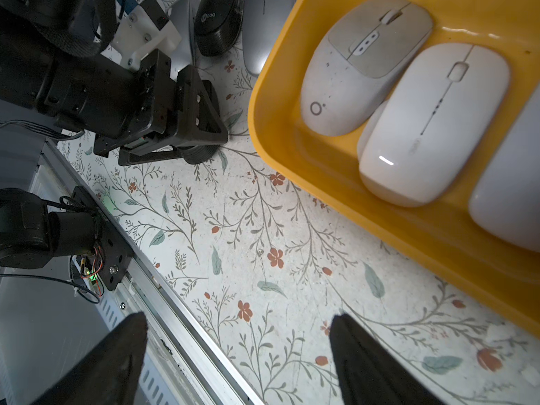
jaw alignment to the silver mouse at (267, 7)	Right 25mm, up 140mm.
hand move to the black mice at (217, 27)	Left 29mm, up 127mm, forward 252mm.
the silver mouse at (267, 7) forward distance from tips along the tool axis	231mm.
